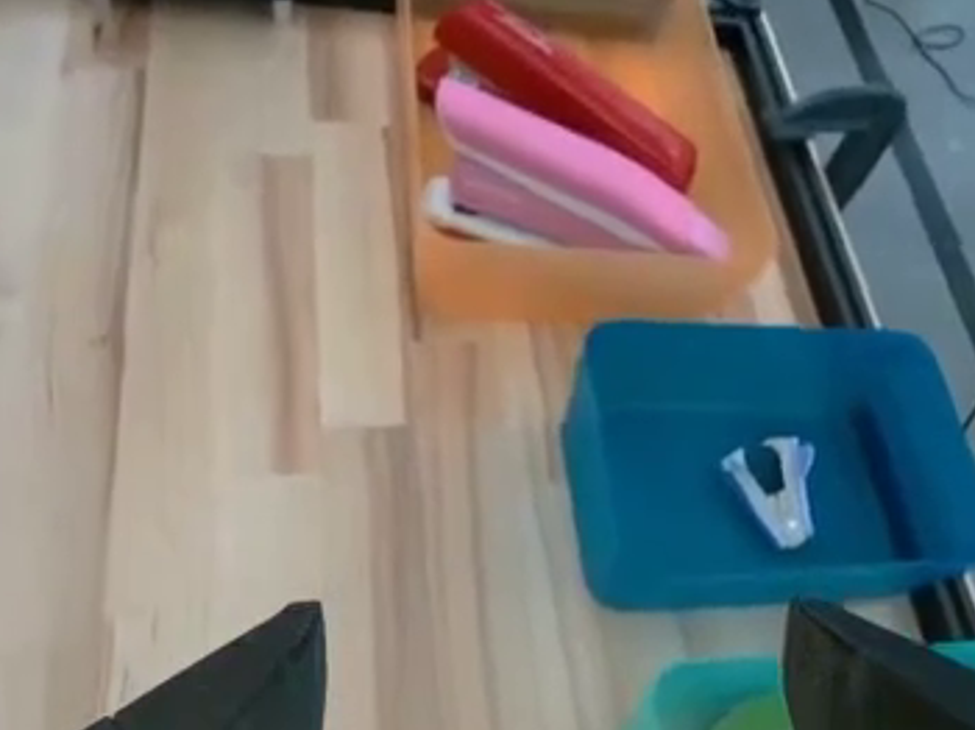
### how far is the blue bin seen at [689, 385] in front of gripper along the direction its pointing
35.5 cm

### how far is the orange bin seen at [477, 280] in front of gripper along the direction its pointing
36.3 cm

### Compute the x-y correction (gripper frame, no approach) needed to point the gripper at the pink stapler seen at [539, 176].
Right: 1.8 cm, then up: 4.1 cm

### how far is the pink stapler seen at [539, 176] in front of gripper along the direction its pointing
38.9 cm

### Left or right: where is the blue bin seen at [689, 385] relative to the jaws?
Right

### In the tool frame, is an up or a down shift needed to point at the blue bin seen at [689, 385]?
Down

